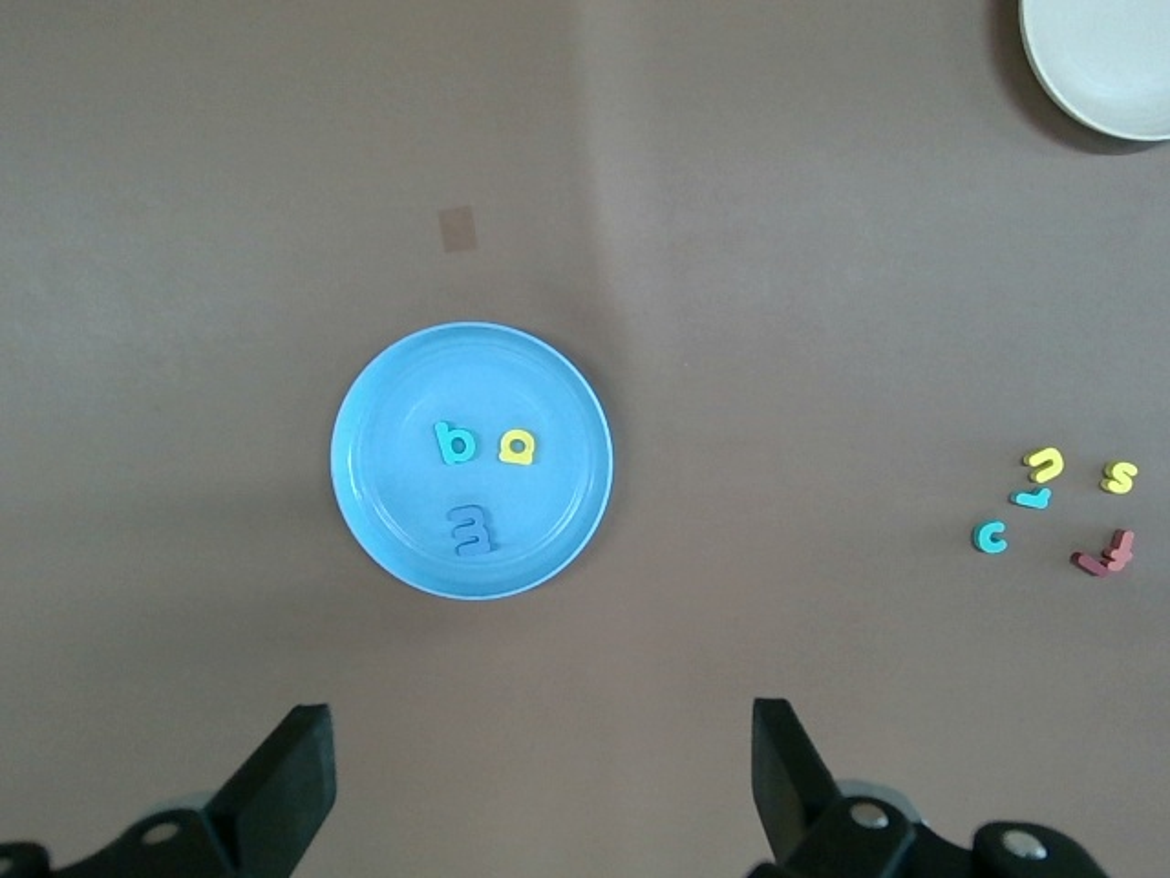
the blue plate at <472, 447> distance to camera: 51.3 centimeters
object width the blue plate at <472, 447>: 19.6 centimeters
